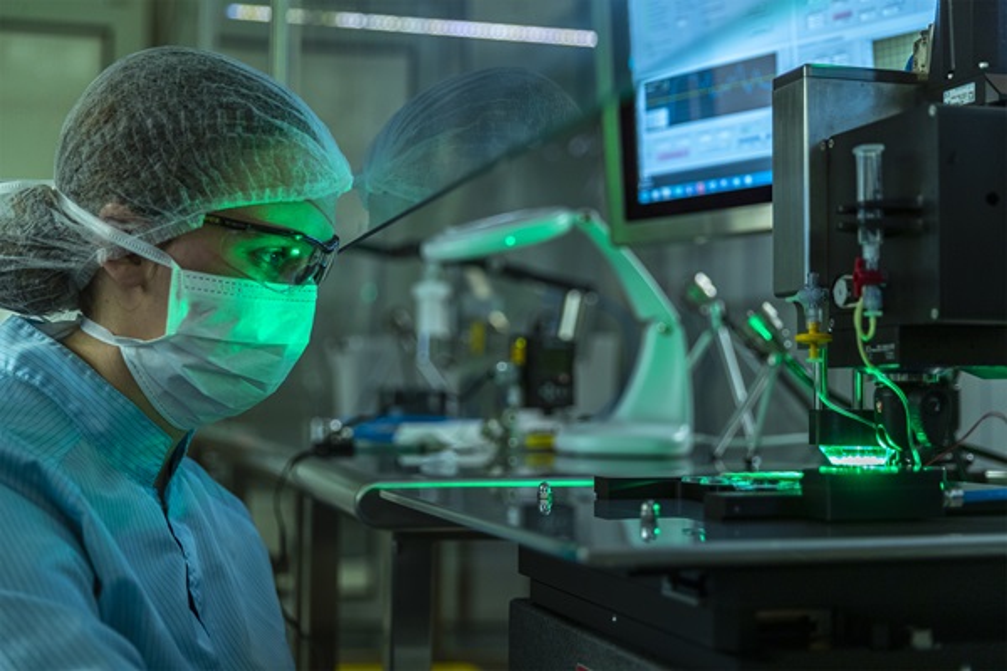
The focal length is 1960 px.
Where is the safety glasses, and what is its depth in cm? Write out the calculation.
Pixel: (276, 252)
Opposite edges: (203, 222), (331, 265)
Size in pixels = √((331 − 203)² + (265 − 222)²) = 135 px
Actual size ≈ 12.0 cm
Distance = focal length × actual size / size in pixels = 1960 × 12.0 / 135 = 174.2 cm
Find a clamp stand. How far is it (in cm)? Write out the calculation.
Pixel: (761, 344)
Opposite edges: (705, 275), (754, 460)
Size in pixels = √((754 − 705)² + (460 − 275)²) = 191 px
Actual size ≈ 21.2 cm
Distance = focal length × actual size / size in pixels = 1960 × 21.2 / 191 = 217.5 cm
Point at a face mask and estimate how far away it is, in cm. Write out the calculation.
Pixel: (213, 341)
Opposite edges: (84, 331), (309, 336)
Size in pixels = √((309 − 84)² + (336 − 331)²) = 225 px
Actual size ≈ 20.0 cm
Distance = focal length × actual size / size in pixels = 1960 × 20.0 / 225 = 174.2 cm
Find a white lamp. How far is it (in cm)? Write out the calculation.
Pixel: (660, 343)
Opposite edges: (509, 215), (690, 447)
Size in pixels = √((690 − 509)² + (447 − 215)²) = 294 px
Actual size ≈ 34.9 cm
Distance = focal length × actual size / size in pixels = 1960 × 34.9 / 294 = 232.7 cm
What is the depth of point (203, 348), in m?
1.733
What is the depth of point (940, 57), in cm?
159.3
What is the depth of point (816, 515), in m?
1.412
